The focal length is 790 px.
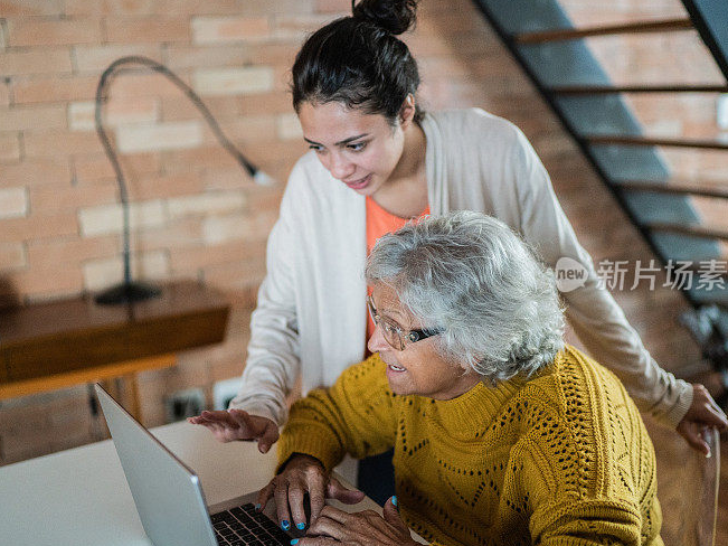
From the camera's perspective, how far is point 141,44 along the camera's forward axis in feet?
8.79

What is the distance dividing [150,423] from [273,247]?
140cm

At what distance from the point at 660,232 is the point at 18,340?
2.85 m

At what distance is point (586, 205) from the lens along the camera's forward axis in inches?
147

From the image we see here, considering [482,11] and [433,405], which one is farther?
[482,11]

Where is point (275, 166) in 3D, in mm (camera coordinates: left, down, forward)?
(339, -409, 3015)

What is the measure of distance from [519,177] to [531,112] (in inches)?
75.5

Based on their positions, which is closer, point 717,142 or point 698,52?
point 717,142

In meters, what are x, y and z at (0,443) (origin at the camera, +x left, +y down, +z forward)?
(1.27, 0.60, 2.74)

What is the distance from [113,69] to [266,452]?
5.45ft

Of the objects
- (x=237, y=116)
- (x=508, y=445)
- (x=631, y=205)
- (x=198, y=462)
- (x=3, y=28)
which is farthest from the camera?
(x=631, y=205)

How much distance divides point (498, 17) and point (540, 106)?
0.50 m

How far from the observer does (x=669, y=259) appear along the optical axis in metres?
3.88

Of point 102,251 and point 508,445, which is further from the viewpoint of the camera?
point 102,251

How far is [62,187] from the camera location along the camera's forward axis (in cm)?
265

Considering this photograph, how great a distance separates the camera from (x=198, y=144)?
2854 millimetres

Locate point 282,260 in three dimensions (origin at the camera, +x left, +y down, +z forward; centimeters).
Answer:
(19, -3, 183)

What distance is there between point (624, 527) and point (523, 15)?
2.58 m

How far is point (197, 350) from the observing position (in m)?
3.01

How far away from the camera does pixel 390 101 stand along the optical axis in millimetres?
1562

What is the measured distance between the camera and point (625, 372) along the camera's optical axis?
1694 millimetres

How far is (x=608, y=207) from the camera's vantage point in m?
3.81

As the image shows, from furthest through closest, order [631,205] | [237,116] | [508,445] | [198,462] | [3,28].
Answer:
1. [631,205]
2. [237,116]
3. [3,28]
4. [198,462]
5. [508,445]
